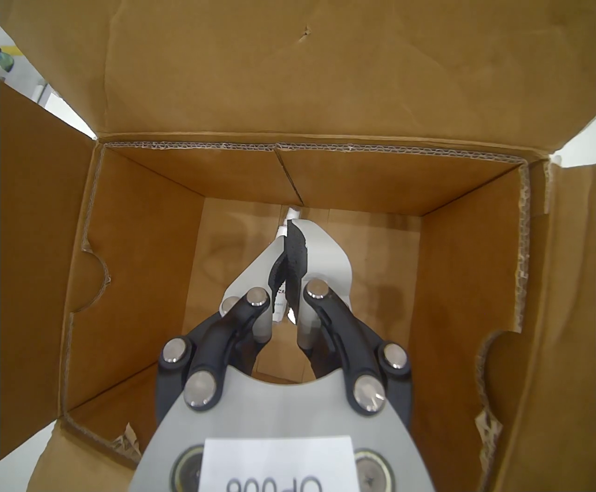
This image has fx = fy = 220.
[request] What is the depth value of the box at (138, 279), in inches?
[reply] 9.2 inches
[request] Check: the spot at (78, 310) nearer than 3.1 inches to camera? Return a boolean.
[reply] False
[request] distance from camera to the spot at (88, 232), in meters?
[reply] 0.182 meters
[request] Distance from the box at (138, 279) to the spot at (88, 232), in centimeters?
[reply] 7.2 centimeters
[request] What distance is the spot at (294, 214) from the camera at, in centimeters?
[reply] 28.5 centimeters
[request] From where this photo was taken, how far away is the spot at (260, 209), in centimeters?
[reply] 30.3 centimeters
